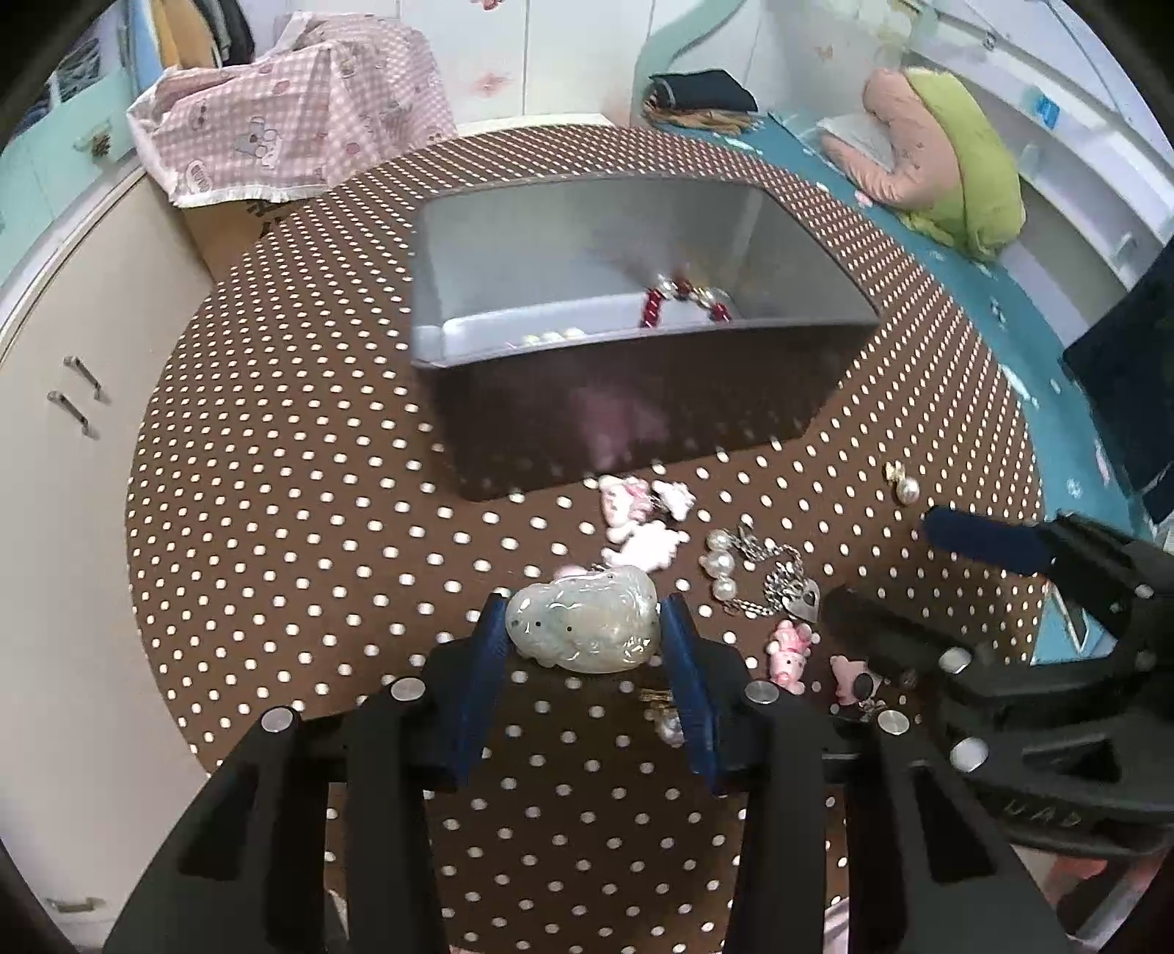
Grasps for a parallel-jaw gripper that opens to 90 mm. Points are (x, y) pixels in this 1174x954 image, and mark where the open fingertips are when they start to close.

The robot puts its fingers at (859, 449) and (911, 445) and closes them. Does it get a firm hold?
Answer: No

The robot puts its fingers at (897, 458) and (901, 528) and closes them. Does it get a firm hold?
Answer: No

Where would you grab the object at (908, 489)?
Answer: [[869, 486], [927, 497]]

